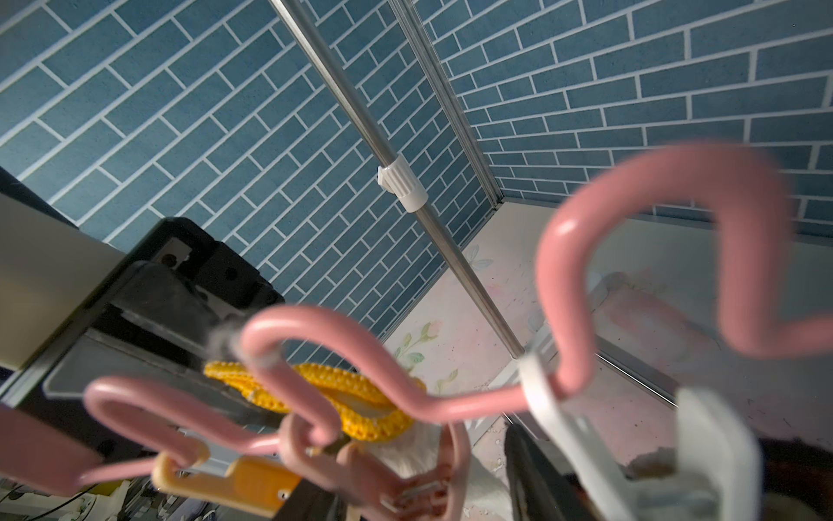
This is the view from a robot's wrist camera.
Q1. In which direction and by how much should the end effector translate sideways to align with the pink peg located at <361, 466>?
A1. 0.7in left

